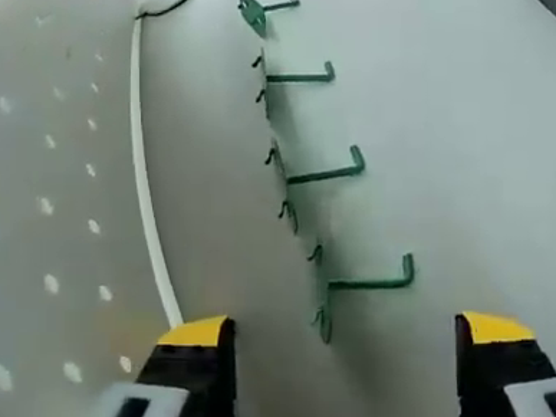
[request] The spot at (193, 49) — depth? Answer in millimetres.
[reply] Roughly 193 mm from the viewpoint.
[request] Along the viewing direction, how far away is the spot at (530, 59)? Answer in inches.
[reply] Estimated at 5 in.
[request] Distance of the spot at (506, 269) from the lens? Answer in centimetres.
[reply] 11 cm.
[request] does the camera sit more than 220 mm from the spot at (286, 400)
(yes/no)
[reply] no
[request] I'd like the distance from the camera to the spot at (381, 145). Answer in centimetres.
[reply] 14 cm or so.
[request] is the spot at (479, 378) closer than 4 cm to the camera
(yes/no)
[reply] no
